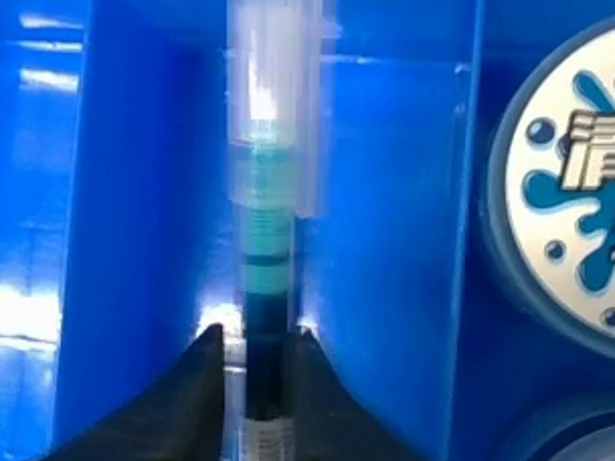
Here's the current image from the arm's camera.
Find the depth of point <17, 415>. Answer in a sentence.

It's about 23.1 centimetres away.

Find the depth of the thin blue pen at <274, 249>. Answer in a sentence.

It's about 13.0 centimetres away.

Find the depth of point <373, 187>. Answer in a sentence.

It's about 21.7 centimetres away.

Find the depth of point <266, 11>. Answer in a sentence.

It's about 11.9 centimetres away.

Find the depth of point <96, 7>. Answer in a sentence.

It's about 16.9 centimetres away.

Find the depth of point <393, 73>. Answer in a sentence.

It's about 21.7 centimetres away.

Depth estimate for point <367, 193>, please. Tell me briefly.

Roughly 21.7 centimetres from the viewpoint.

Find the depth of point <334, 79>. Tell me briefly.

Around 21.9 centimetres.

